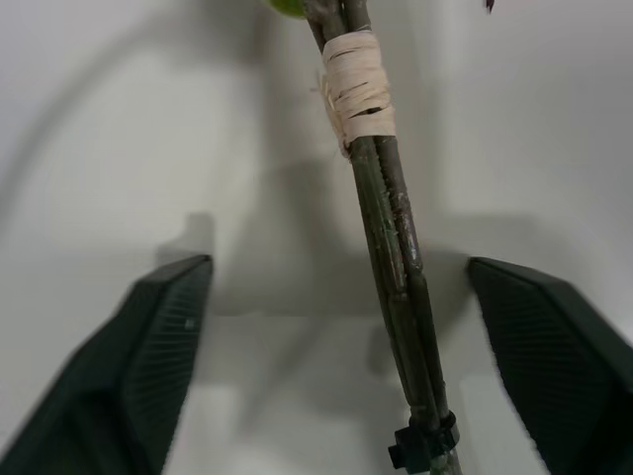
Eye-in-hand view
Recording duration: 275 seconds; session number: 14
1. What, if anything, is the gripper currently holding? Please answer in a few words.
Nothing; its fingers are open.
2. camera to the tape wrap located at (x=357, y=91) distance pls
8.3 cm
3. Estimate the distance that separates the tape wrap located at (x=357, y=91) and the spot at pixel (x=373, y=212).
2.6 cm
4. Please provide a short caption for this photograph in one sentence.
Two dark plant stems, bound with a pale wrap, lie on a whitish surface between open gripper fingers.
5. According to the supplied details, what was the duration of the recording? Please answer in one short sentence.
The recording lasted 275 seconds.
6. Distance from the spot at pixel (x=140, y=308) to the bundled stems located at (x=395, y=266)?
5.1 cm
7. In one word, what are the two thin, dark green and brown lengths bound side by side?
Stems
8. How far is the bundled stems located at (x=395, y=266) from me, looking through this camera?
8.5 cm
